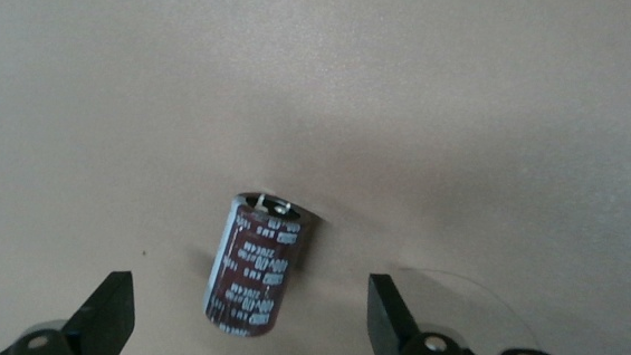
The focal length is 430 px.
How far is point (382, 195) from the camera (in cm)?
16.6
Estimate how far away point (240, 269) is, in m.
0.15
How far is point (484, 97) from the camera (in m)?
0.15
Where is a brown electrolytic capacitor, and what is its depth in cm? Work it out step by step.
Position in the image: (267, 227)
Opposite edges: (227, 332), (278, 197)
Size in the image = sqrt((278 - 227)**2 + (332 - 197)**2) = 144 px
Actual size ~ 5.3 cm
Distance from the camera = focal length * actual size / size in the image = 430 * 5.3 / 144 = 15.8 cm
